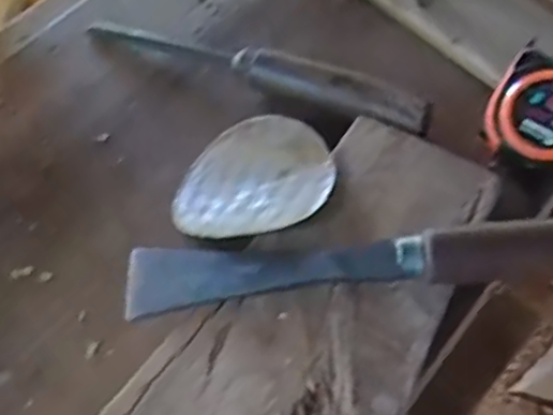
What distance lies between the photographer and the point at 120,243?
40.3 centimetres

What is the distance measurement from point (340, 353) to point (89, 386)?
5.05 inches

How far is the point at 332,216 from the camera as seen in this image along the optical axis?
38.7cm

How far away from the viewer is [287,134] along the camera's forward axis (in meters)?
0.418

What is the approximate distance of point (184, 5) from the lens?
511 millimetres

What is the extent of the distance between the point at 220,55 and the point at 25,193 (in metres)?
0.152

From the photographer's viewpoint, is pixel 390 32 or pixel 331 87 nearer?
pixel 331 87

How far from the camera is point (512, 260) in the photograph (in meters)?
0.354

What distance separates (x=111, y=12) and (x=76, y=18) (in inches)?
0.98

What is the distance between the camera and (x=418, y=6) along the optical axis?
0.488 metres

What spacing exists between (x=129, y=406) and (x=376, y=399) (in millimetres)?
116

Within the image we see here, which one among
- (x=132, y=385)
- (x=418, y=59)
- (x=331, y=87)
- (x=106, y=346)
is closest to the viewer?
(x=132, y=385)

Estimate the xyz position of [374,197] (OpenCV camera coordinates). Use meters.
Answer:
(0.054, -0.005, 0.398)

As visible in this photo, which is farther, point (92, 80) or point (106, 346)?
point (92, 80)

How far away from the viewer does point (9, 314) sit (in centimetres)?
38.1

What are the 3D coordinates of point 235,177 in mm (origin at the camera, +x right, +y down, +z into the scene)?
(-24, -17, 418)

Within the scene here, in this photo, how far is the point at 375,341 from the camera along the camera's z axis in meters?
0.350

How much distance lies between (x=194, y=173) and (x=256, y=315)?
111mm

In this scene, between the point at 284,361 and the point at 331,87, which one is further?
the point at 331,87

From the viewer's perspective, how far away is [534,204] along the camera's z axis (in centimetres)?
42.7

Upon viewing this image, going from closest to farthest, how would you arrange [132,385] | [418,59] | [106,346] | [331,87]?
[132,385] < [106,346] < [331,87] < [418,59]

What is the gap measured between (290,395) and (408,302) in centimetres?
7.7

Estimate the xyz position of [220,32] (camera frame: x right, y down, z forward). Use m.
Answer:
(-0.038, -0.118, 0.492)
